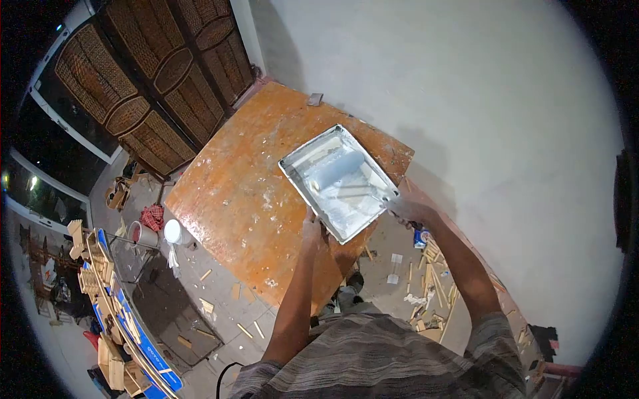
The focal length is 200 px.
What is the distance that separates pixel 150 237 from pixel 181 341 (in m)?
0.992

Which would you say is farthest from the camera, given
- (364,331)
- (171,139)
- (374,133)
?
(171,139)

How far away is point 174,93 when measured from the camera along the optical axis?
104.0 centimetres

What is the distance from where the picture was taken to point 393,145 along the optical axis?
2.607 ft

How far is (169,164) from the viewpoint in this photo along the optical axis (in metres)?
1.505

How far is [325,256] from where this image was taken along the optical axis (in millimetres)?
646

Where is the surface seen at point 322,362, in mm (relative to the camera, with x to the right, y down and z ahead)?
(7, 261, 252)

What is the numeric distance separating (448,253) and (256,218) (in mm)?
612

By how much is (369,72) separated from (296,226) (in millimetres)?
1034

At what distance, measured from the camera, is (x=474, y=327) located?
233mm

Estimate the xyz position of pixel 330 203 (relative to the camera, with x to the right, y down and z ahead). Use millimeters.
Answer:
(40, 8, 695)

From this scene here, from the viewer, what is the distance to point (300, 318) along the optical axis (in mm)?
381

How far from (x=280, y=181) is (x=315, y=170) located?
0.446 ft

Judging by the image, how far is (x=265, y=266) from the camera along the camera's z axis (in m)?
0.655

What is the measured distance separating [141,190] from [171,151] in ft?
2.750

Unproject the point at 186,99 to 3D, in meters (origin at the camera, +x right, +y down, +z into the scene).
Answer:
(-1.005, -0.773, 1.171)

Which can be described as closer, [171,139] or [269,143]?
[269,143]

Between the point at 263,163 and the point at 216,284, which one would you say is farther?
the point at 216,284

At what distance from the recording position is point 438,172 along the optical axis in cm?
126.5

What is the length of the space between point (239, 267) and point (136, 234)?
4.748ft

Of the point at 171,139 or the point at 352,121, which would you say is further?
the point at 171,139

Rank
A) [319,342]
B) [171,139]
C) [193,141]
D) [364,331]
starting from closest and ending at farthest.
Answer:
1. [319,342]
2. [364,331]
3. [171,139]
4. [193,141]

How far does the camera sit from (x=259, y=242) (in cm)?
68.5
